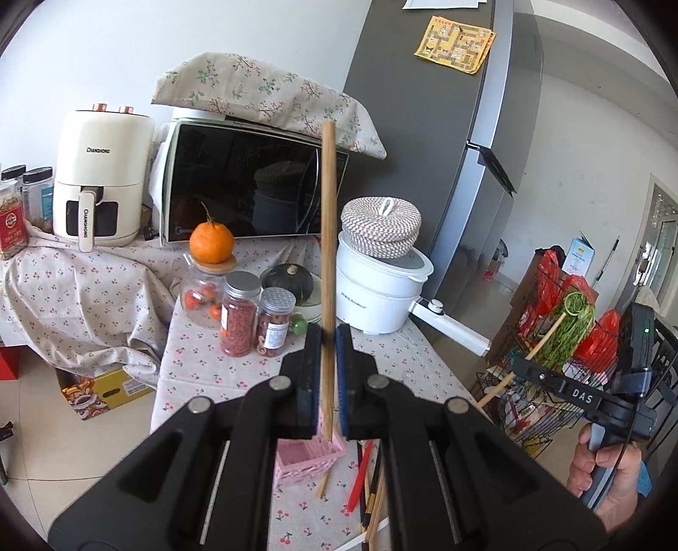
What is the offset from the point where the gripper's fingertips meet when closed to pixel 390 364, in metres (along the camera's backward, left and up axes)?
(-0.384, -0.132, -0.173)

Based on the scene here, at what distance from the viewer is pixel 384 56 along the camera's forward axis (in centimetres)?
69.2

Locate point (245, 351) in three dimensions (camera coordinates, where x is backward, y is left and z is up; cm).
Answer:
(-42.6, 14.5, -15.0)

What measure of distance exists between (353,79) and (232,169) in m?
0.677

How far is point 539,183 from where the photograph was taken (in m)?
1.974

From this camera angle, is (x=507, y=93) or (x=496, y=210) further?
(x=496, y=210)

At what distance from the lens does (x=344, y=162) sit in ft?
2.189

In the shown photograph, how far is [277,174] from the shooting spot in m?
0.563

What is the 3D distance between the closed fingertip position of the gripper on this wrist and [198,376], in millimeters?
336

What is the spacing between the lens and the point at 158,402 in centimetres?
28.4

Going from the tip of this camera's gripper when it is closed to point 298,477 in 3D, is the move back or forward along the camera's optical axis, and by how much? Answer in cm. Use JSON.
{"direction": "forward", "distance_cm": 10.0}

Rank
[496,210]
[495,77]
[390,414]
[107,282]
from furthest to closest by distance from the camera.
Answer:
[496,210]
[495,77]
[107,282]
[390,414]

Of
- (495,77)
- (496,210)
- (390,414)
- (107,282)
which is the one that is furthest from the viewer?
(496,210)

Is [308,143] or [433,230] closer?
[308,143]

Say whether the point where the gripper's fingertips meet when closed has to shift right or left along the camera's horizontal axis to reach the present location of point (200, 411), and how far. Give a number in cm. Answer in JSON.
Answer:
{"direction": "left", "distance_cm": 3.6}

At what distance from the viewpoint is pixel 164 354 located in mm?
370

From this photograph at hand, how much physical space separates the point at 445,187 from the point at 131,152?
77.2cm

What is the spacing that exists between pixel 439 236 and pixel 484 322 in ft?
3.945

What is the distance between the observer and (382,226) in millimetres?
474

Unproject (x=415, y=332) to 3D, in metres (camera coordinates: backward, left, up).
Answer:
(-0.640, -0.230, -0.173)

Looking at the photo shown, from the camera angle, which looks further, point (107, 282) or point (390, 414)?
point (107, 282)

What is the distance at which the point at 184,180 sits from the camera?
426 mm

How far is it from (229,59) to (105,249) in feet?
1.464

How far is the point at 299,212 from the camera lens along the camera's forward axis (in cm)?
66.7

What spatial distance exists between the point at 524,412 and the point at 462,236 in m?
0.502

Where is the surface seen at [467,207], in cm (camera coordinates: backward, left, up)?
(-61.3, -37.2, 15.8)

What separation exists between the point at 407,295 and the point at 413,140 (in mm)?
475
